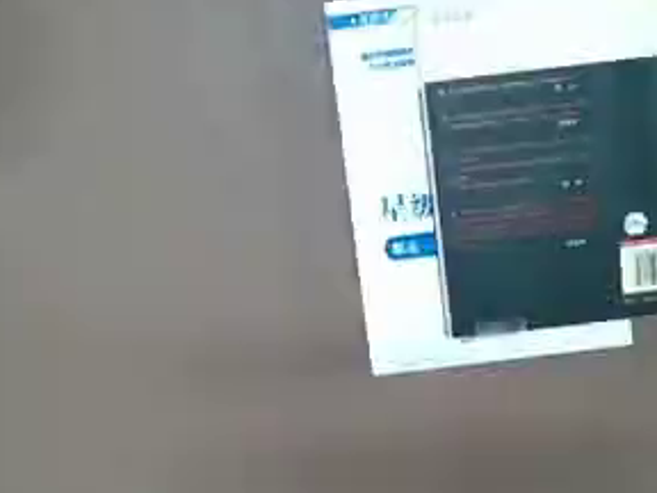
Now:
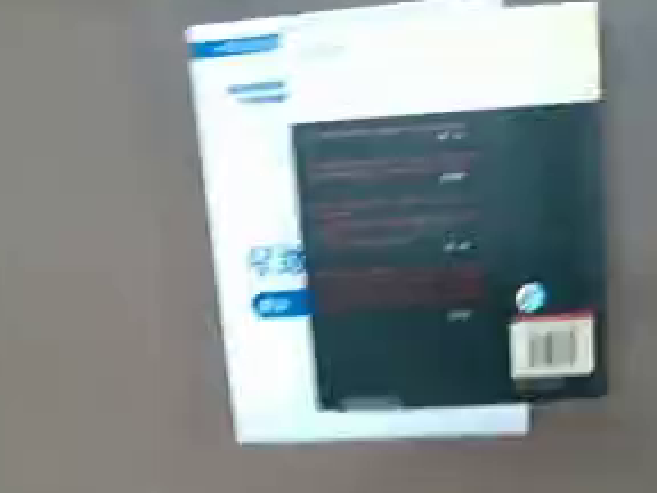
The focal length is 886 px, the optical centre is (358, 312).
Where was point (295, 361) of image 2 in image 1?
[427, 296]
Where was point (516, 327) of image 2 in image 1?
[624, 250]
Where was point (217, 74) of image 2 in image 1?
[351, 43]
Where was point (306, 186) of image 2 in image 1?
[437, 137]
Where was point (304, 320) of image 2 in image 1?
[434, 259]
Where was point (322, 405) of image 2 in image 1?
[453, 332]
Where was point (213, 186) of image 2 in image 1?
[350, 142]
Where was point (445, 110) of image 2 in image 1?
[559, 65]
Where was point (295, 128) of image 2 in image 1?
[427, 87]
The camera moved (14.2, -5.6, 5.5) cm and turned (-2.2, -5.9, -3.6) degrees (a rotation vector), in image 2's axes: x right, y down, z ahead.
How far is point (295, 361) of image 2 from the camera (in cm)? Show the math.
In image 1: (427, 296)
Lens distortion: small
With the camera's turn undone = (427, 296) rotated by (2.2, 5.9, 3.6) degrees = (522, 269)
Disparity in x = 522 - 295 = 227 px
Pixels from centre = 522 - 358 = 164 px
Depth = (focal length * move right - pixels from centre * move ahead) / disparity = (886 * 14.2 - 164 * 5.5) / 227 = (12581.2 - 902) / 227 = 11679.2 / 227 = 51.5 cm
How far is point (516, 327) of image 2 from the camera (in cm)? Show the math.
In image 1: (624, 250)
Lens distortion: small
With the camera's turn undone = (624, 250) rotated by (2.2, 5.9, 3.6) degrees = (733, 233)
Disparity in x = 733 - 516 = 217 px
Pixels from centre = 733 - 358 = 375 px
Depth = (focal length * move right - pixels from centre * move ahead) / disparity = (886 * 14.2 - 375 * 5.5) / 217 = (12581.2 - 2062.5) / 217 = 10518.7 / 217 = 48.5 cm
